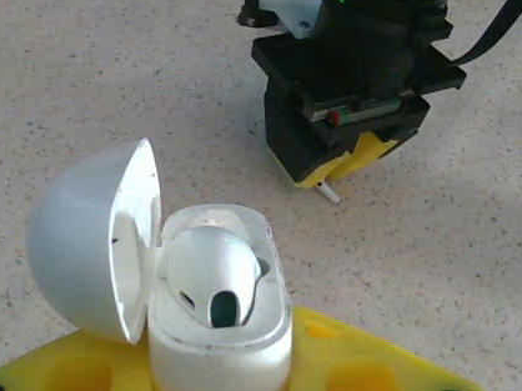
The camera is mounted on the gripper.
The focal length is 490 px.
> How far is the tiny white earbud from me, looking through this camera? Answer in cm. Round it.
Approx. 7 cm
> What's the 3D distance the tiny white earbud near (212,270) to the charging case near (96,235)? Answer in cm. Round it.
Approx. 2 cm
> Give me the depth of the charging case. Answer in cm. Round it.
Approx. 7 cm
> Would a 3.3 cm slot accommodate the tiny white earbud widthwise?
Yep
